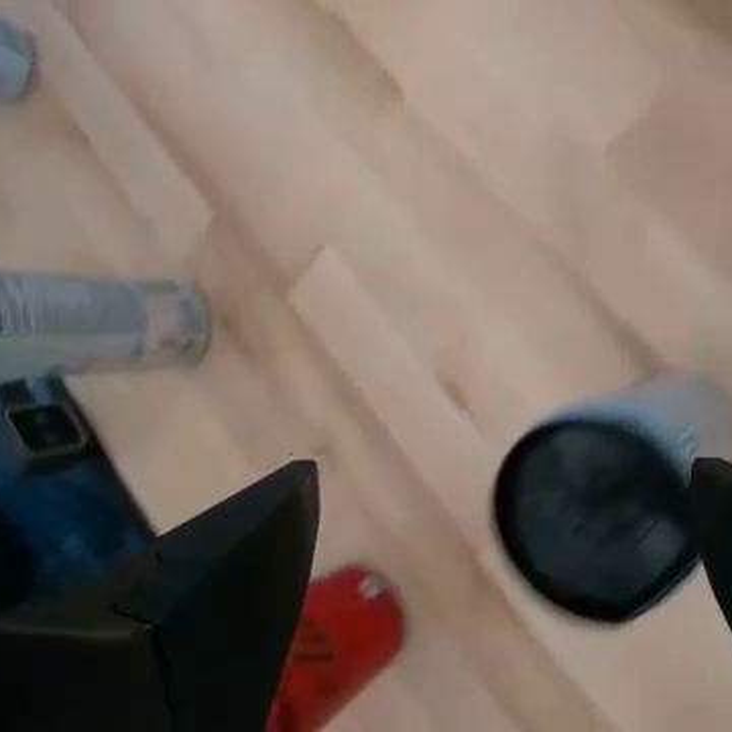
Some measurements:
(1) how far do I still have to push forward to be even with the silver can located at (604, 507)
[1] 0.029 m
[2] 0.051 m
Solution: 2
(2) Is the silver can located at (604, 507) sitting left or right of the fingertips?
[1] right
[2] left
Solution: 1
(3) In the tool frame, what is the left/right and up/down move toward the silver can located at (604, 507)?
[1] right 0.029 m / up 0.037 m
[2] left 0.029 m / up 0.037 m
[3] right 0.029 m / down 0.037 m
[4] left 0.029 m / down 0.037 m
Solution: 3
